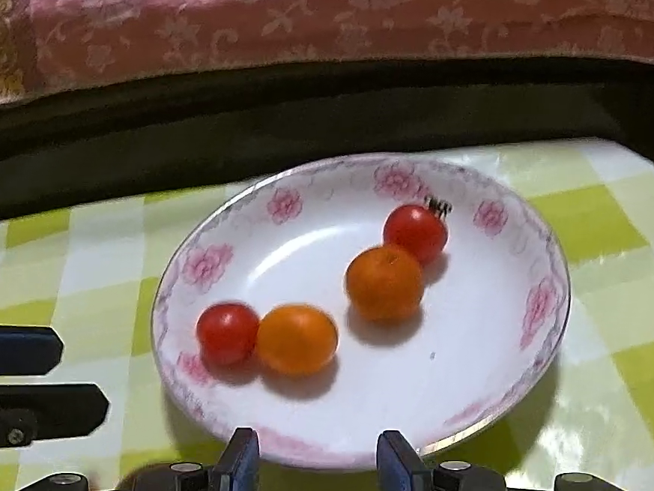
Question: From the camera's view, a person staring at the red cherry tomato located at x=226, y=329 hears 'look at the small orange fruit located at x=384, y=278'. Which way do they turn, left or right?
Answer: right

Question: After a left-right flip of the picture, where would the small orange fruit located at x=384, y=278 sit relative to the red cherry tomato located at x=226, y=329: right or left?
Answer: left

